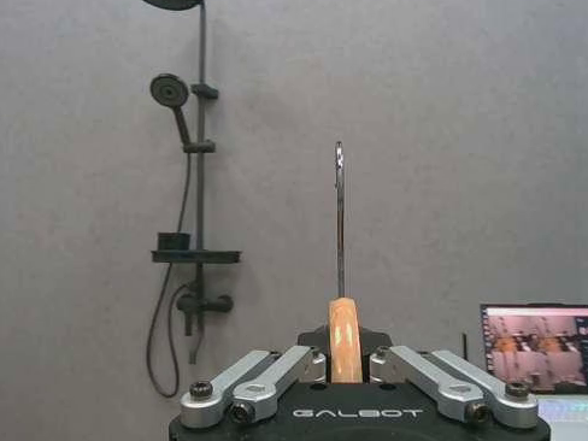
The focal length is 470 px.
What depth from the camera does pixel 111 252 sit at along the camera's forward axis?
1723 mm

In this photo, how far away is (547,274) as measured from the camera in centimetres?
137.2

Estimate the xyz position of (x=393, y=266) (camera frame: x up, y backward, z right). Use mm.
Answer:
(-148, -1484, 317)

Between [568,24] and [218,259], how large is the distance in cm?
128.8

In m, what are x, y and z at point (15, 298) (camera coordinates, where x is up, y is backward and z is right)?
(-0.295, -1.816, -1.051)

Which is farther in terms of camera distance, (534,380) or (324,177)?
(324,177)

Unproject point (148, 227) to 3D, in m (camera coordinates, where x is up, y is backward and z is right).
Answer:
(-0.024, -1.690, -0.509)

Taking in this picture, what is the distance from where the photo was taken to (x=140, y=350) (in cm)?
168.2

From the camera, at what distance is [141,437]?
167.1 centimetres

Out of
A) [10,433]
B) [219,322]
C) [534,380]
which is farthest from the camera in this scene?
[10,433]

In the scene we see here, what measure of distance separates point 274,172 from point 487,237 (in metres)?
0.71

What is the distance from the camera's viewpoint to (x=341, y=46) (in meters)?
1.55

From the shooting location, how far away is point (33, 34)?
6.025 ft

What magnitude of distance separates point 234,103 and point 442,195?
76.2cm

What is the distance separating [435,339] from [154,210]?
1045 millimetres

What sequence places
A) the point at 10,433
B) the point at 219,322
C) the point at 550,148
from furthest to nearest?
the point at 10,433
the point at 219,322
the point at 550,148

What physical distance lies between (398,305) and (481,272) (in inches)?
10.82

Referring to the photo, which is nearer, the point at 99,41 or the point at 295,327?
the point at 295,327

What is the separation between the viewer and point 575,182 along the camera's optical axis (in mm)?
1362

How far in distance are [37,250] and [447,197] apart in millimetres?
1486

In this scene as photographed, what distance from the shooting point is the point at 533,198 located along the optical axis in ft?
4.56

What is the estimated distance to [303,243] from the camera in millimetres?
1556

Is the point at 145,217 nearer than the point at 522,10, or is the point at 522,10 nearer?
the point at 522,10
